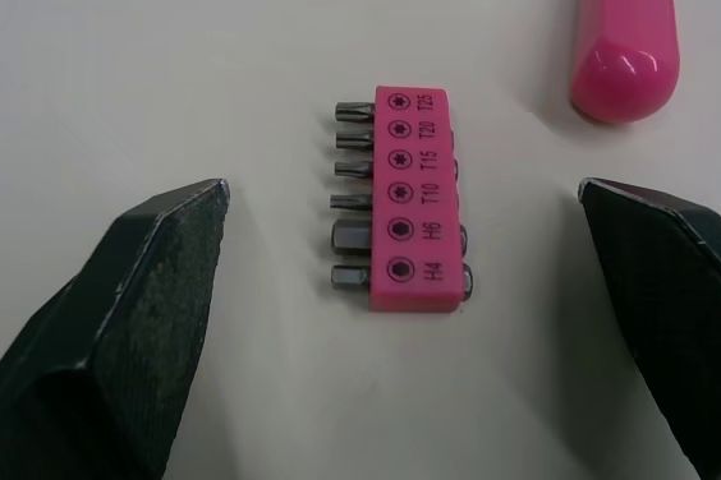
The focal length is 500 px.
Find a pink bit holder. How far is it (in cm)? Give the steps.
Location: (416, 203)
Opposite edges: (330, 199), (459, 199)
Size in pixels = 459 - 330 = 129 px
Actual size ≈ 2.5 cm
Depth = focal length * actual size / size in pixels = 500 * 2.5 / 129 = 9.7 cm
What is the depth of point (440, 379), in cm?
8.5
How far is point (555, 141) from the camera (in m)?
0.111
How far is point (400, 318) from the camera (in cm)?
9.0
